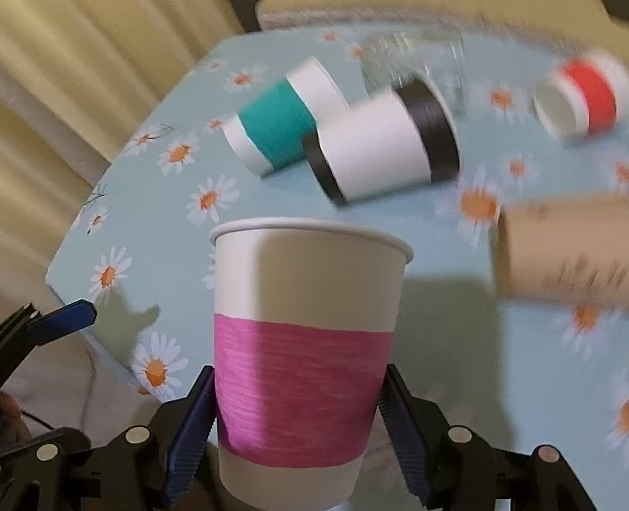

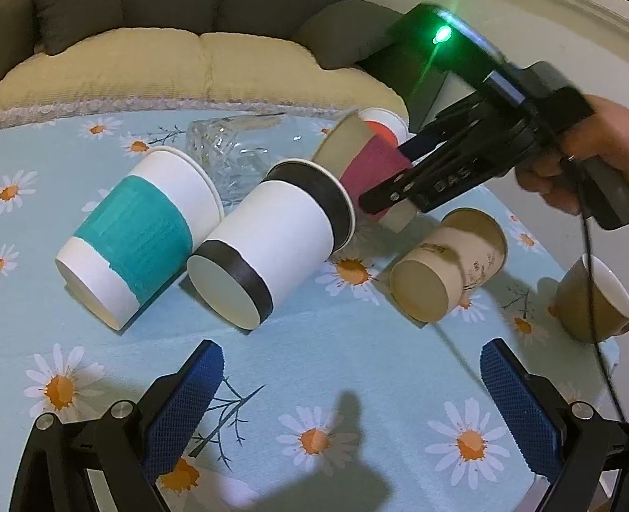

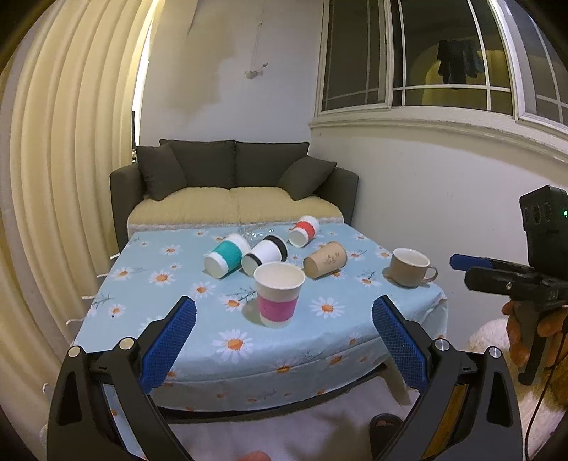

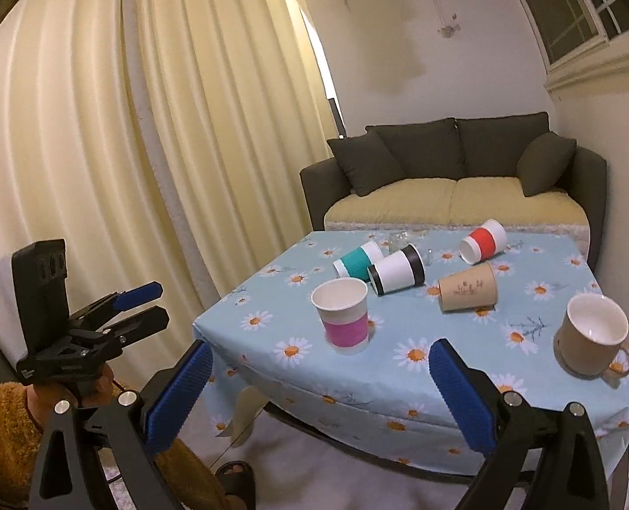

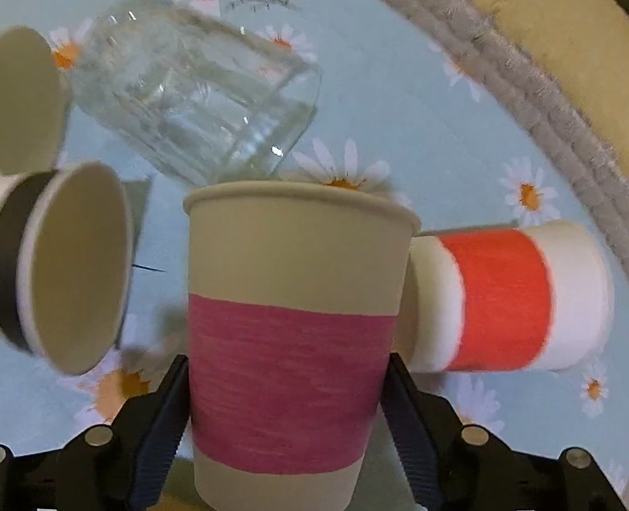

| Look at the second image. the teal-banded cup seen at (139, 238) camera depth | 5.7 inches |
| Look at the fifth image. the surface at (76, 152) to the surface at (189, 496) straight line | 6.8 inches |
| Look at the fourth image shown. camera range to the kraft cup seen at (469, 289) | 13.4 inches |
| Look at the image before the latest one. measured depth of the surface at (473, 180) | 44.0 inches |
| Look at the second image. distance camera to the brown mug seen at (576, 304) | 9.9 inches |
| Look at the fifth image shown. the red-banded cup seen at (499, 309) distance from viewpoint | 4.9 inches |
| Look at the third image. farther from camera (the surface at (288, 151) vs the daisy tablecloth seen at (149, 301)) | the surface at (288, 151) |
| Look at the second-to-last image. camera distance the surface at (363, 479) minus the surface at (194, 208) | -20.5 inches |
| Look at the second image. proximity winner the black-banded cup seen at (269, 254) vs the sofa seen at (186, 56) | the black-banded cup |
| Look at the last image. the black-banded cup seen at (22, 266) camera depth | 3.1 inches |
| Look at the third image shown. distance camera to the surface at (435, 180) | 28.4 inches |
